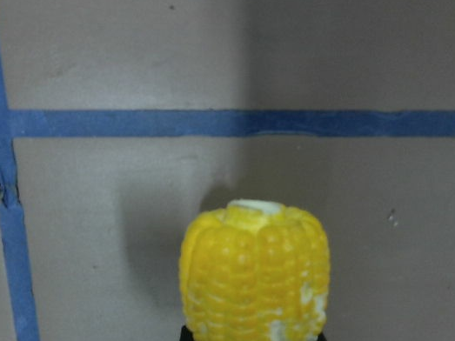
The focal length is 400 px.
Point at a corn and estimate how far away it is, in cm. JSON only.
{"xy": [255, 260], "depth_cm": 12.3}
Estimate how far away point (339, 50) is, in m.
0.154
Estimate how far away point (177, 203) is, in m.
0.172
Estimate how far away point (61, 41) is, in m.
0.151
